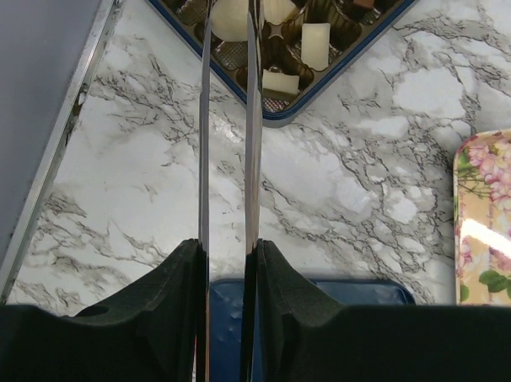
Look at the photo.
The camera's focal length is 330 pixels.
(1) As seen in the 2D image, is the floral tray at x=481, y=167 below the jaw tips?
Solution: No.
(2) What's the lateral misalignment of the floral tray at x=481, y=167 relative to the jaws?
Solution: About 20.2 cm to the right, I think.
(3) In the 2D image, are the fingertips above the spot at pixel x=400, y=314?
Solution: Yes.
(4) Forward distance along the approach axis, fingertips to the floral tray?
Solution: Around 11.5 cm forward.
